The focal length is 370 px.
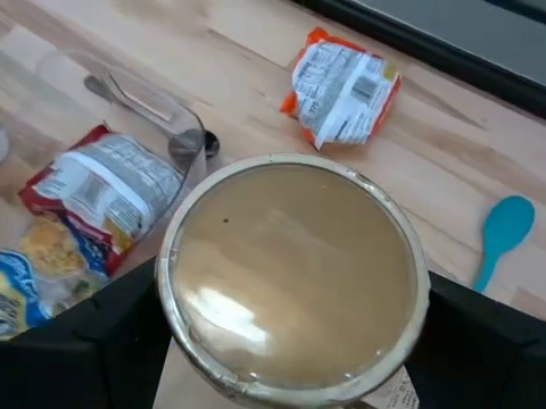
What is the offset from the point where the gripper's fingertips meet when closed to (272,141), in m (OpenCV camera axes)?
(-0.004, -0.086, 0.282)

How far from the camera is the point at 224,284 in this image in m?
0.08

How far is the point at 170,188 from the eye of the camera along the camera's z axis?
330 mm

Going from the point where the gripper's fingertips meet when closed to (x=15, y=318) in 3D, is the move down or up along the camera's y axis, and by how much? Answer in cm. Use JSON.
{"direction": "down", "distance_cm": 6.7}

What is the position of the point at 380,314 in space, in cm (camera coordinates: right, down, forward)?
(2.2, 2.3, 7.9)

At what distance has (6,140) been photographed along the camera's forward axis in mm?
378

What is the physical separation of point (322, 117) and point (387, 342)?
307 millimetres

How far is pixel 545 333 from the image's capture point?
0.214 ft

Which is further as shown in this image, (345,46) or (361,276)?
(345,46)

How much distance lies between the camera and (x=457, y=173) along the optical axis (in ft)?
1.25

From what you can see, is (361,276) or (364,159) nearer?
(361,276)

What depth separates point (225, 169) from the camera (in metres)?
0.09

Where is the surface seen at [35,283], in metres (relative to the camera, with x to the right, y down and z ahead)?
(-0.178, 0.059, 0.263)

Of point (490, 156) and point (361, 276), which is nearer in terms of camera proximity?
point (361, 276)

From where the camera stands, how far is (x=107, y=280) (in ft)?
0.94

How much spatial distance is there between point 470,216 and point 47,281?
0.37 m

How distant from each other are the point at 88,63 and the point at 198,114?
16.1 centimetres

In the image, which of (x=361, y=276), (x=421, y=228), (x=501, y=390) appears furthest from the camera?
(x=421, y=228)

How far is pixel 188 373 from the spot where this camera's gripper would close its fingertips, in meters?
0.24

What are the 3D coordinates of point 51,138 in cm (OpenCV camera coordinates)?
(-24.4, -7.3, 38.9)

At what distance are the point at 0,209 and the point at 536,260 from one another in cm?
51.5

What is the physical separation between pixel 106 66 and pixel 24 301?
293 mm

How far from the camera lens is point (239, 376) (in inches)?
2.72

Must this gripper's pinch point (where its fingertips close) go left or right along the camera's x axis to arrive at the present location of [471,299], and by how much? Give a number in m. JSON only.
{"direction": "right", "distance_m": 0.037}

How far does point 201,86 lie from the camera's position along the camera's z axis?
0.42 meters

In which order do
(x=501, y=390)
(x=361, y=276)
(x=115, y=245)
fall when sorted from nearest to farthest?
(x=501, y=390) < (x=361, y=276) < (x=115, y=245)

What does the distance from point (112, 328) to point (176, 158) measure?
327 mm
